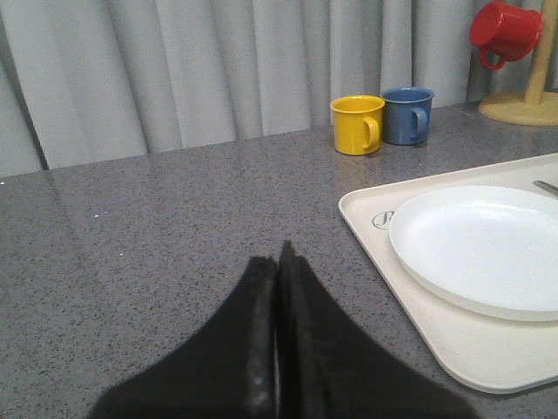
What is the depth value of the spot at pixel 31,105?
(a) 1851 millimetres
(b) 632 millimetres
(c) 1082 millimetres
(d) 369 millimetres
b
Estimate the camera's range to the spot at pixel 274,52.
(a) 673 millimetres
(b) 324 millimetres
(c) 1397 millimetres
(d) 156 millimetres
a
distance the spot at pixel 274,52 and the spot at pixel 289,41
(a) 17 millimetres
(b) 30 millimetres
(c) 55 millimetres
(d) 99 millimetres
b
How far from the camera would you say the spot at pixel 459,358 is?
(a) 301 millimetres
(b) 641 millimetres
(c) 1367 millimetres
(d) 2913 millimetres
a
